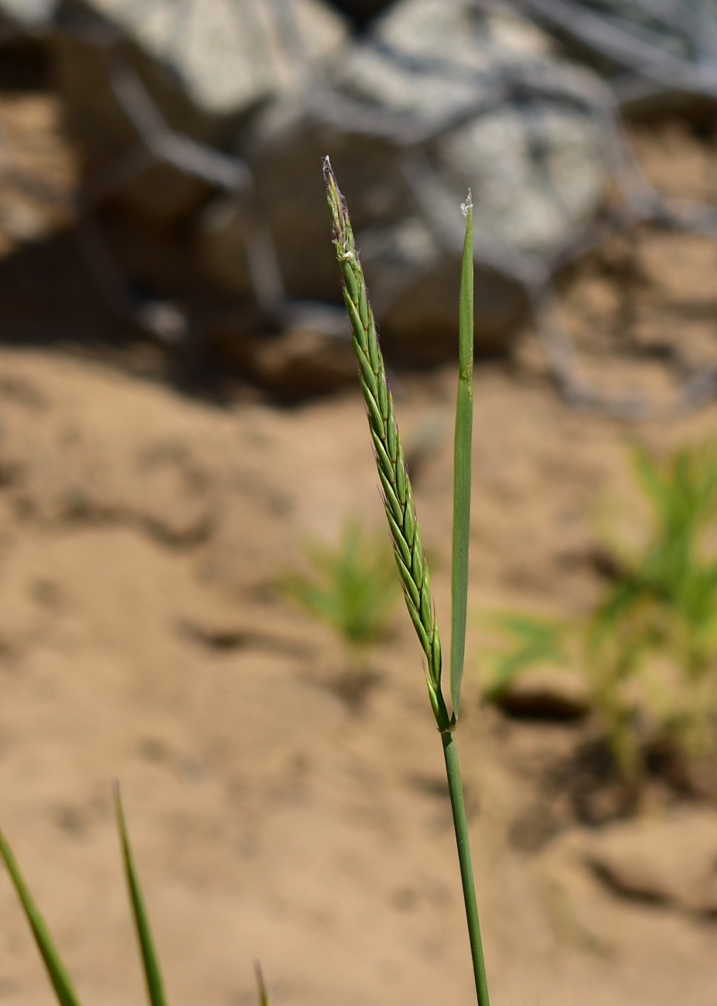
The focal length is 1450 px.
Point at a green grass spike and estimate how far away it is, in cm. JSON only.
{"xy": [388, 446], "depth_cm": 20.6}
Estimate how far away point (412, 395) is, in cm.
75.8
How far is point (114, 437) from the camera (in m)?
0.643
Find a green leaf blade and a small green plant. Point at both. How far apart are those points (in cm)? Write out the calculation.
Green leaf blade: pixel (462, 473), depth ~ 21.3 cm
Small green plant: pixel (349, 586), depth ~ 57.1 cm
Gap in the image plane ~ 4.2 cm
Depth gap = 57.1 - 21.3 = 35.8 cm
Distance = sqrt(gap in the image plane**2 + depth gap**2) = sqrt(4.2**2 + 35.8**2) = 36.0 cm
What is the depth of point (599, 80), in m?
0.765
